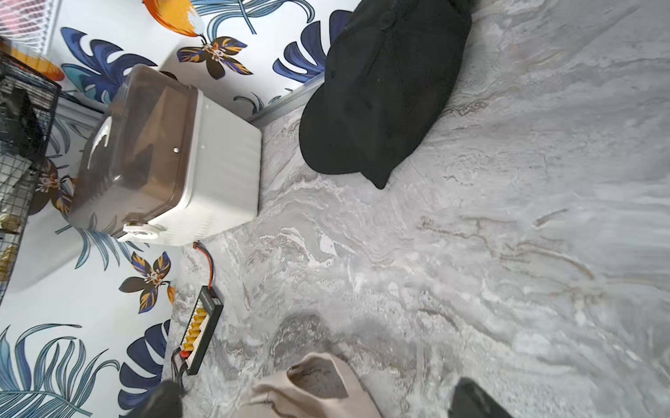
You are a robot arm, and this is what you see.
Operator: I want to know how far pixel (332, 17) is from the camera. Measure in inches. A rough figure will do.
Robot: 17
Operator: If you stretched a string from pixel (446, 382) straight to pixel (332, 17), how long would it be (inches)? A rough figure will do.
Robot: 17
Operator: i need the depth for pixel (279, 117)
Measure in inches. A rough figure will do.
Robot: 21
Operator: Need to know how much deeper pixel (88, 290) is than pixel (187, 41). Measure in inches. A rough figure will do.
Robot: 5
